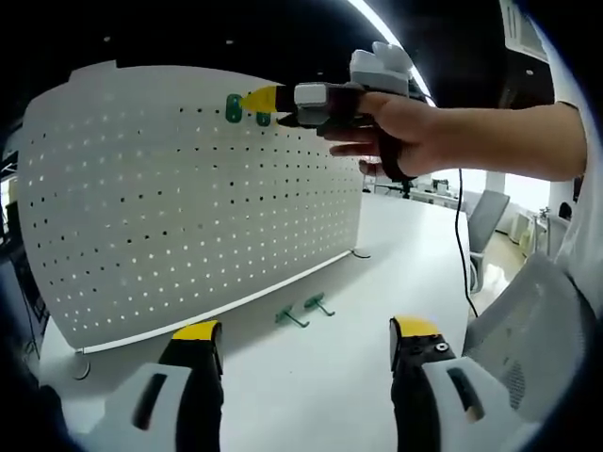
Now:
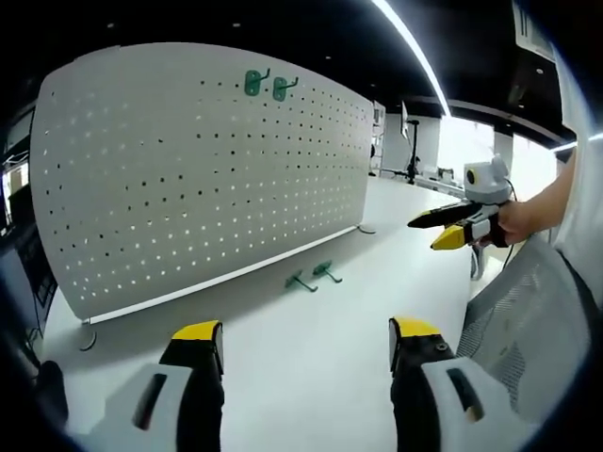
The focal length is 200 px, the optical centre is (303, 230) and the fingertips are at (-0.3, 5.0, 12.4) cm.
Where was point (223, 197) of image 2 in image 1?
[220, 229]
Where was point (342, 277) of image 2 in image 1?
[334, 309]
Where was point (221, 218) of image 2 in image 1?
[217, 251]
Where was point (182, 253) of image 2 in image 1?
[177, 287]
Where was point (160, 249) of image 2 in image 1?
[154, 283]
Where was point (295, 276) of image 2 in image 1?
[286, 311]
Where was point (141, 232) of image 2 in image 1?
[137, 266]
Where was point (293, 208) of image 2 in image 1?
[293, 235]
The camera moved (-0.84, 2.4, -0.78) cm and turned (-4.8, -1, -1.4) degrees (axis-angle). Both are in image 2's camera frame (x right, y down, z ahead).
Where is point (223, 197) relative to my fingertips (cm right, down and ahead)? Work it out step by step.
In image 1: (220, 229)
Lens distortion: too large to triangulate
Estimated depth ≈ 27.1 cm
Right of the camera ≈ -11.6 cm
Down from the camera ≈ -4.8 cm
From the fingertips = (right, down, depth) − fingertips = (-11.6, -4.8, 27.1) − (-0.3, 5.0, 12.4) = (-11.3, -9.8, 14.7) cm
Between the fingers? no
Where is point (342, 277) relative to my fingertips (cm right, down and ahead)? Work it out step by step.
In image 1: (334, 309)
Lens distortion: too large to triangulate
Estimated depth ≈ 34.9 cm
Right of the camera ≈ 7.0 cm
Down from the camera ≈ 8.5 cm
From the fingertips = (right, down, depth) − fingertips = (7.0, 8.5, 34.9) − (-0.3, 5.0, 12.4) = (7.3, 3.5, 22.5) cm
Between the fingers? no
